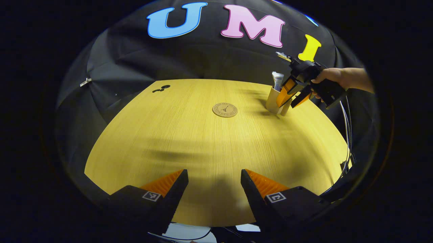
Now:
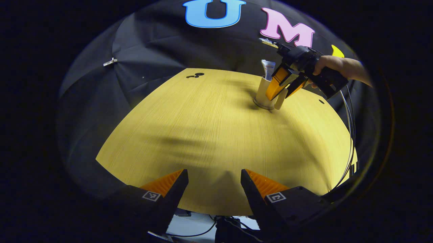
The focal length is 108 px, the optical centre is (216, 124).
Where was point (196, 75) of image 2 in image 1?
[162, 88]
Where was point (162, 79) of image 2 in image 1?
[134, 94]
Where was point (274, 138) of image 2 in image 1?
[231, 149]
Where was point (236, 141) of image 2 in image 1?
[186, 156]
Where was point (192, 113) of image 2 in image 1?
[149, 130]
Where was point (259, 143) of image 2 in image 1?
[212, 156]
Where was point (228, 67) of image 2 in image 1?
[194, 75]
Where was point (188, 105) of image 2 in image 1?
[147, 121]
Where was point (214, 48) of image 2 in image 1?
[178, 58]
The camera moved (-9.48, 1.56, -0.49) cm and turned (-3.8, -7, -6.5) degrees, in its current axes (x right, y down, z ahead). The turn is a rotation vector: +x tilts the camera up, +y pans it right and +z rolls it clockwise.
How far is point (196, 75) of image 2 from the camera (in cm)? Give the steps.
In image 1: (162, 88)
Lens distortion: too large to triangulate
Estimated depth ≈ 53.2 cm
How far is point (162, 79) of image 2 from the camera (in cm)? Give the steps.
In image 1: (134, 94)
Lens distortion: too large to triangulate
Estimated depth ≈ 61.2 cm
